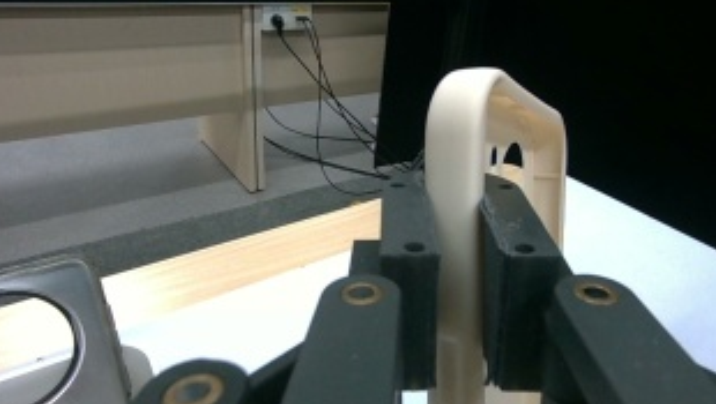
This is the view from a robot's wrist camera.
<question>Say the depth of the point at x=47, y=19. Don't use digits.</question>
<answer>One hundred thirty-four centimetres</answer>
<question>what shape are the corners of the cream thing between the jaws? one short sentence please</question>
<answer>its corners are rounded.</answer>
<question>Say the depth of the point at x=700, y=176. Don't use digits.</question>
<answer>One hundred two centimetres</answer>
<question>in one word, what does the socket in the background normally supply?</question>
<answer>electricity</answer>
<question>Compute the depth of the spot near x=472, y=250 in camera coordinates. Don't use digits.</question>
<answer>Nine centimetres</answer>
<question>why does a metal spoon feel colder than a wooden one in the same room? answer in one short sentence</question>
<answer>metal conducts heat away from your hand faster than wood does.</answer>
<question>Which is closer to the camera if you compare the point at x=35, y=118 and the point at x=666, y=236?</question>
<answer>The point at x=666, y=236</answer>
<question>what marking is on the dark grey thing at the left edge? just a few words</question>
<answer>a dark curved ring outline</answer>
